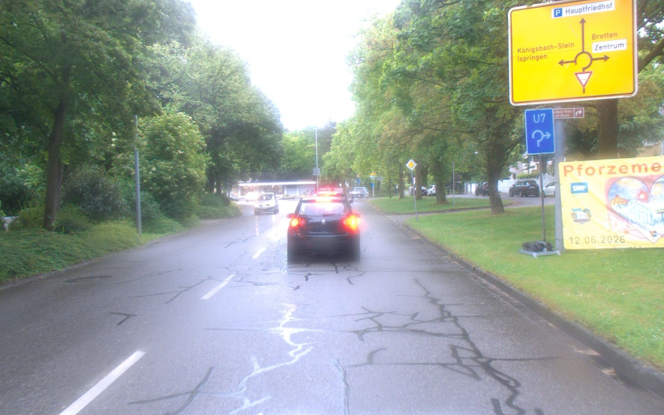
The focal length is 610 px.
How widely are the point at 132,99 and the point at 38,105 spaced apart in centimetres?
276

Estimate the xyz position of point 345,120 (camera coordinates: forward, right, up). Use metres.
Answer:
(62.61, 1.39, 8.60)

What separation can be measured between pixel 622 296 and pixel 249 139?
153 ft

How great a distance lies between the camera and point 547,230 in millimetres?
17867

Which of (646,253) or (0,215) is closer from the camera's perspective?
(646,253)

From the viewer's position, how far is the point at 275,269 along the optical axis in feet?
41.6

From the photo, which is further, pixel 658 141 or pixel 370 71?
pixel 658 141

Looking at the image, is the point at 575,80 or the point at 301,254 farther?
the point at 301,254

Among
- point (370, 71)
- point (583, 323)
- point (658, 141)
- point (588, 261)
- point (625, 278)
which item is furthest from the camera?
point (658, 141)

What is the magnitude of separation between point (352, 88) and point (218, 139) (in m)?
15.3

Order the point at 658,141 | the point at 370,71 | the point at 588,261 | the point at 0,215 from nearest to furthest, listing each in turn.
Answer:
the point at 588,261 → the point at 0,215 → the point at 370,71 → the point at 658,141

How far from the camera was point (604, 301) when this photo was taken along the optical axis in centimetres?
736

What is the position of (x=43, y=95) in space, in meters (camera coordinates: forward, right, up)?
(19.28, -9.07, 3.36)

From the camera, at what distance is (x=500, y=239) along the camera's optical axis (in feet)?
54.3

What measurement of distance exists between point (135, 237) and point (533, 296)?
1606 centimetres

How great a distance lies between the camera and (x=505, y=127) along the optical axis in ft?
95.0

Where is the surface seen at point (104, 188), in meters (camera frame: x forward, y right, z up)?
(22.99, -8.53, 0.67)

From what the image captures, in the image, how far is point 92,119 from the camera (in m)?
20.3

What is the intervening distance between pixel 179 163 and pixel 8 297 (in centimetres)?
1878

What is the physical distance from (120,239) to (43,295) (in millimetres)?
9462

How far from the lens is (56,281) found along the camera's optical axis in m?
12.5

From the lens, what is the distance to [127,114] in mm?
19291

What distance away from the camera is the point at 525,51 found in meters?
13.0
